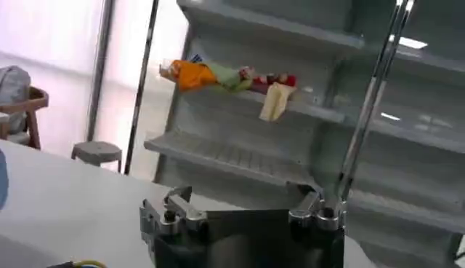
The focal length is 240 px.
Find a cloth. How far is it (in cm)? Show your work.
Location: (280, 91)
Edges: (271, 121), (283, 84)
Size in the image = sqrt((283 - 271)**2 + (121 - 84)**2) = 39 px
Physical size ~ 17.5 cm
Distance from the camera = focal length * physical size / size in the image = 240 * 17.5 / 39 = 107.7 cm
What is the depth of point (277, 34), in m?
1.177
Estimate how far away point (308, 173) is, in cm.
135.7
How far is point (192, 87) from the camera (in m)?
1.107
